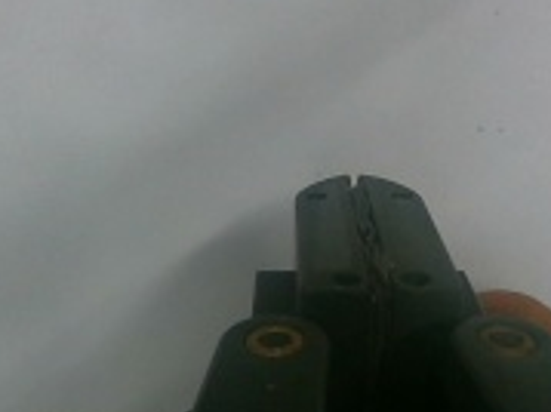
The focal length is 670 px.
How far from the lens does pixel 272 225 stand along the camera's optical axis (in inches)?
4.99

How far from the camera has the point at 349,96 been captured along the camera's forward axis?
134mm

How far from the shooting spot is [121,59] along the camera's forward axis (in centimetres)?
13.8

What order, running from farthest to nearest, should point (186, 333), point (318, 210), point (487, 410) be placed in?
point (186, 333) > point (318, 210) > point (487, 410)

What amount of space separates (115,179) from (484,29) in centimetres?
8.1

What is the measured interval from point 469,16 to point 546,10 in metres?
0.016

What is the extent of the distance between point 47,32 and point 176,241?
0.054m

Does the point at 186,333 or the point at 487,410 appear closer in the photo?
the point at 487,410

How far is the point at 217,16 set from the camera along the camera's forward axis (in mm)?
140

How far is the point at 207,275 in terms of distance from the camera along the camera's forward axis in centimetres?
12.5

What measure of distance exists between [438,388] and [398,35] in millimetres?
84

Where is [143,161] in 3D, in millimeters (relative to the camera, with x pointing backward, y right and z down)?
(-132, -26, -9)

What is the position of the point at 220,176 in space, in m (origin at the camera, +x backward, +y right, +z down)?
(-0.130, -0.011, -0.006)

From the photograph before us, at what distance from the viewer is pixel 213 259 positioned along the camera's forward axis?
125 millimetres

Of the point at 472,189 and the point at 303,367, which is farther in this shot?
the point at 472,189

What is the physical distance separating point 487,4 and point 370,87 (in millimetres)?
31

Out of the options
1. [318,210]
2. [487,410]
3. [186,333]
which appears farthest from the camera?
[186,333]

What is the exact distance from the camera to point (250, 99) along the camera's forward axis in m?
0.134

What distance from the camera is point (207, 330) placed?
122 mm

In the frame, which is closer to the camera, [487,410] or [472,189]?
[487,410]

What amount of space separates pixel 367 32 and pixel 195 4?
0.037 metres

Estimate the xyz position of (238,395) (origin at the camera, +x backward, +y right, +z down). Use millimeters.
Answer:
(-62, -3, 18)

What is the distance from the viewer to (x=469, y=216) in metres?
0.125
